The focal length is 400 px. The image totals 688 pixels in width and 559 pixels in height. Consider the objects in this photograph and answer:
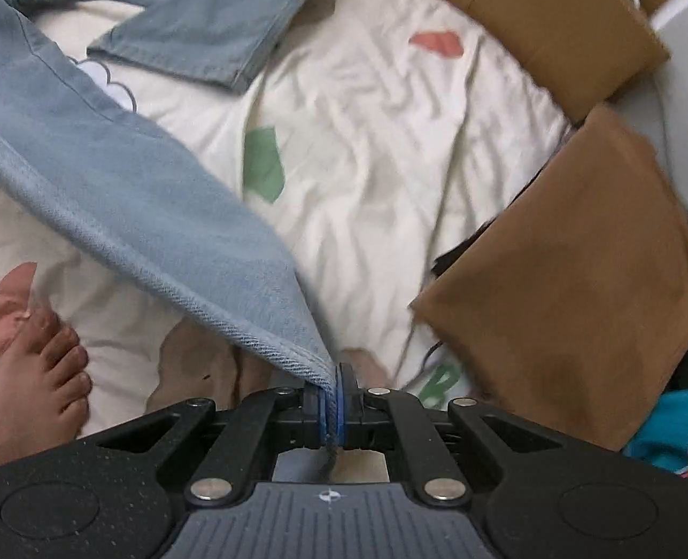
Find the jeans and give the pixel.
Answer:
(122, 174)

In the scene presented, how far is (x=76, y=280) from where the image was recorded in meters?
0.289

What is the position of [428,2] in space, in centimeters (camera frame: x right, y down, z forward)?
(12.4, -39.6, 45.9)

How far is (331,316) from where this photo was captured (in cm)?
33.3

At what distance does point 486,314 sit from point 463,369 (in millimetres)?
67

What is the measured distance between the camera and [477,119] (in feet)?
1.367

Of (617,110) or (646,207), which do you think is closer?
(646,207)

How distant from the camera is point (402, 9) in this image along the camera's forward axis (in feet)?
1.457

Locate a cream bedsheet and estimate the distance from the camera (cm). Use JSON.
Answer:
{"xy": [389, 142], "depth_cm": 38.4}

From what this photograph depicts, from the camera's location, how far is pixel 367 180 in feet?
1.209

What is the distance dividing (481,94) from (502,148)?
0.253 feet

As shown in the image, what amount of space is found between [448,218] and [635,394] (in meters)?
0.265

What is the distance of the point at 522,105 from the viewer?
0.433 m

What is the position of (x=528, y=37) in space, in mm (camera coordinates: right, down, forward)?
(249, -323, 417)

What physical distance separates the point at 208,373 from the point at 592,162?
1.265ft

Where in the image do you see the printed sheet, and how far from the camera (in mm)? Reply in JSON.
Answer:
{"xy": [389, 94], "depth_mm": 401}

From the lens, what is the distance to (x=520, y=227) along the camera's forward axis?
0.975 feet

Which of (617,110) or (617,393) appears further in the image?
(617,110)

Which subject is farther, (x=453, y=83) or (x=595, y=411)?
(x=453, y=83)

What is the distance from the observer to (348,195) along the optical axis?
0.362m
